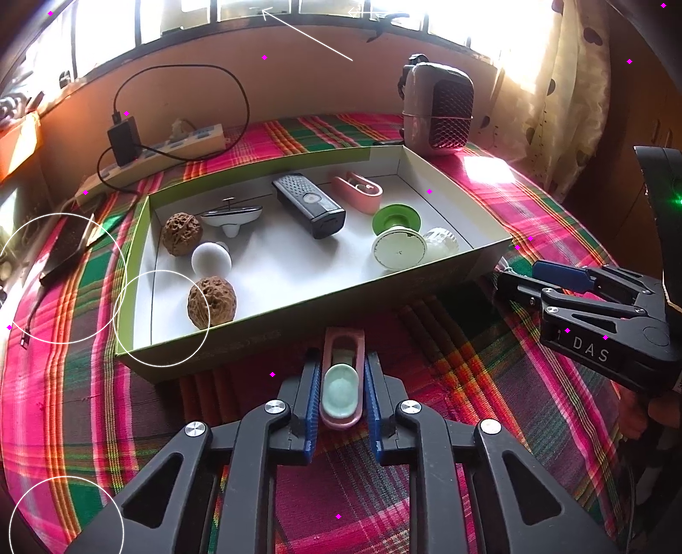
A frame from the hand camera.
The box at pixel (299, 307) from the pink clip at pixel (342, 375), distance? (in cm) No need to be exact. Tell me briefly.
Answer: Close to 3 centimeters.
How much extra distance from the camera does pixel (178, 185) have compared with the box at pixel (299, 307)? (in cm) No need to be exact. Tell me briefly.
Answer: Pixel (178, 185) is 6 centimeters farther back.
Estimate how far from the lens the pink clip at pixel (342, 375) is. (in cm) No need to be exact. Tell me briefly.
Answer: 10 centimeters.
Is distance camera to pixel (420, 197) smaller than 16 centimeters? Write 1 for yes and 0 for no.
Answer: 0
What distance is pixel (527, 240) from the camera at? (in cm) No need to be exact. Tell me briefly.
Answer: About 21 centimeters.
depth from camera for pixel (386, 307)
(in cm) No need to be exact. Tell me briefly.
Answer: That's 14 centimeters.
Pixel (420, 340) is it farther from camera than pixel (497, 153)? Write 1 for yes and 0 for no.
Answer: 0
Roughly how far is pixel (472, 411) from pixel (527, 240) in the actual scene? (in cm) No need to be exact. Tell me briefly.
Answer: Close to 18 centimeters.
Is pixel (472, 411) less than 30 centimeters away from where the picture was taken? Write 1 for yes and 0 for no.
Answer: 1
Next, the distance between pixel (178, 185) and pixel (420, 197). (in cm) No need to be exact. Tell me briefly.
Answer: Roughly 21 centimeters in a straight line.
